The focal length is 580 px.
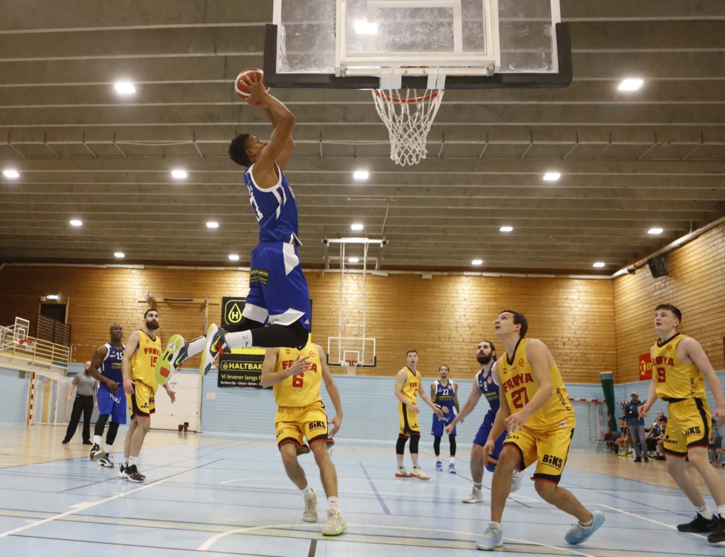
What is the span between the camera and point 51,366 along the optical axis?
75.7 ft

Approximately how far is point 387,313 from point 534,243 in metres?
6.44

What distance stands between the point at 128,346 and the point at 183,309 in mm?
17242

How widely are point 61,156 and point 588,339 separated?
1988 cm

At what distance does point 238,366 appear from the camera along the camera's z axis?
75.7 ft

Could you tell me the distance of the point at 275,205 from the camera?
14.4 ft

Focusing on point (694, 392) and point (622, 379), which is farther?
point (622, 379)

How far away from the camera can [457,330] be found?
76.9 feet

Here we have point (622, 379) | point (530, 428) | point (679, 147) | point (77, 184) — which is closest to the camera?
point (530, 428)

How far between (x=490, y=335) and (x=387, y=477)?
1483 centimetres

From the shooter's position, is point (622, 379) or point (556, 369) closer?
point (556, 369)

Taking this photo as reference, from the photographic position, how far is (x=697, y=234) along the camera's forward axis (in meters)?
18.2

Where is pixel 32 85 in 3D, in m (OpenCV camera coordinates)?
(-6.85, -4.01, 12.01)

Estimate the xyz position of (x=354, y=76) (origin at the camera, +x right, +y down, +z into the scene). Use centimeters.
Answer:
(-9, -218, 627)

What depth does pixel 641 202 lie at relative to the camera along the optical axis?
674 inches

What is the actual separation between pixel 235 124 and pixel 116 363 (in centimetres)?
676

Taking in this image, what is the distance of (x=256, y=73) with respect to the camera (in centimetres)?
424

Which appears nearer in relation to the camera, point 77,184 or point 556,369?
point 556,369

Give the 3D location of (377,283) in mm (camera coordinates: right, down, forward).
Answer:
(601, 212, 23828)

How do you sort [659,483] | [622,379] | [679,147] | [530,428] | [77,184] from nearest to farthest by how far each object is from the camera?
[530,428]
[659,483]
[679,147]
[77,184]
[622,379]

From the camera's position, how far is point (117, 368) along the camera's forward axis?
9234mm

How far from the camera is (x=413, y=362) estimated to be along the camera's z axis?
1015 centimetres

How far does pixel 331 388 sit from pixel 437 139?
949 cm
